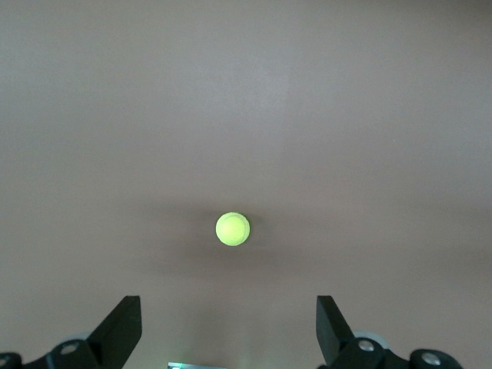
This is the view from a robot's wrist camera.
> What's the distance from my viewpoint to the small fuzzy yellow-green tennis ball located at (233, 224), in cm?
About 56.0 centimetres
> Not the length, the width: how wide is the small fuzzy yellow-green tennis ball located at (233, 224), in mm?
About 63 millimetres
